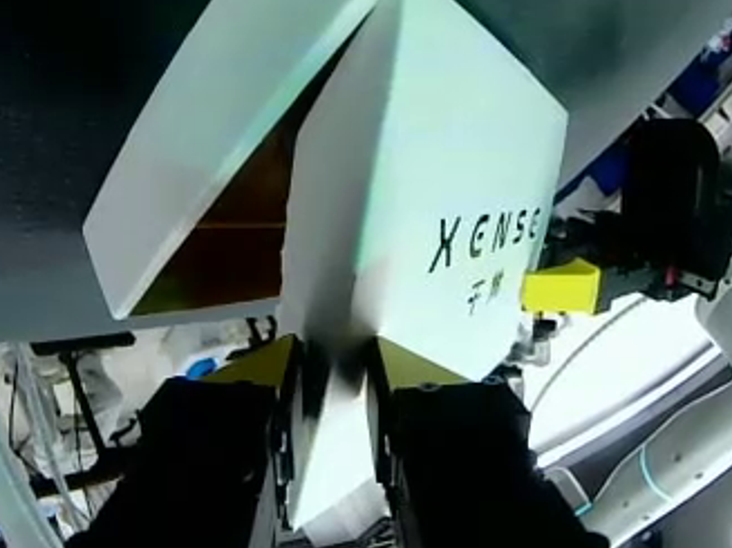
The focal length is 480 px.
Can you tell how far the point at (x=560, y=5) is from the camera? (in cm) Digits only. 20.1
What depth would a depth sensor at the camera report for the point at (x=522, y=5)? (in cm) Digits only. 18.5
Depth to the point at (x=137, y=10), please. (in cm) Digits only. 9.4
Find the real distance, not the image one, between the point at (x=166, y=25) and the point at (x=522, y=5). (in cm) Digits only. 16.2
Need depth of the point at (x=166, y=25) from the camera. (in cm) Digits only. 10.3
How far back from the lens is the point at (x=5, y=77)? (in cm) Digits only. 8.6
